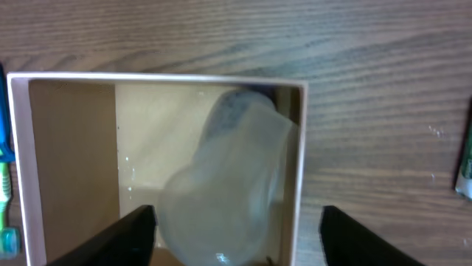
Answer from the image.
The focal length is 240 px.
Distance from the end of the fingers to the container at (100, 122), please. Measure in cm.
Approx. 19.9 centimeters.
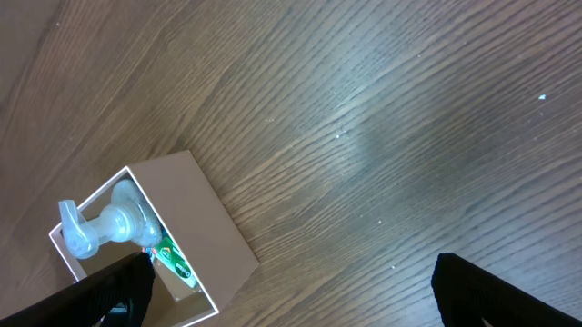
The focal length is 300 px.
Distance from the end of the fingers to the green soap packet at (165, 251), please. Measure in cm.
Approx. 38.7 centimeters.
